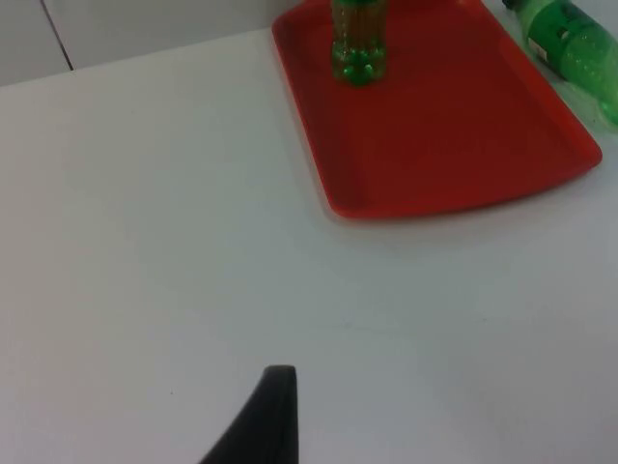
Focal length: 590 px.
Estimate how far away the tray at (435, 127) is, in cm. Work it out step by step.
Physical size ≈ 25.9 cm
Opposite edges: (303, 128), (533, 65)
Size in the image = √((533 − 303)² + (128 − 65)²) = 238 px
Depth = focal length × physical size / size in the image = 590 × 25.9 / 238 = 64.2 cm
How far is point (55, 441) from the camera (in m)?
0.416
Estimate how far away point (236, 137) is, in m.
0.613
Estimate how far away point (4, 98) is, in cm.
68.2
